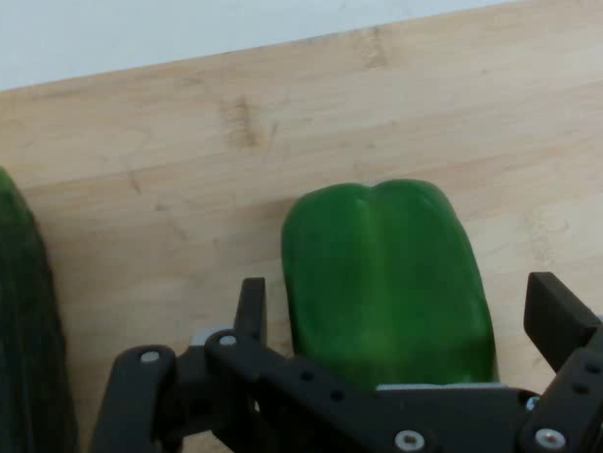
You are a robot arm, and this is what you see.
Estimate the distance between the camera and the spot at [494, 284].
9.0 inches.
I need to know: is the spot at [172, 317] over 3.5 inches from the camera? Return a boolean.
True
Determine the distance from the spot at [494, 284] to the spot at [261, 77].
4.9 inches.
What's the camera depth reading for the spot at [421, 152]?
9.4 inches.
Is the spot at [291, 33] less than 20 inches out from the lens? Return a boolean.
True
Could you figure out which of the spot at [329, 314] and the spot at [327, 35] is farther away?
The spot at [327, 35].
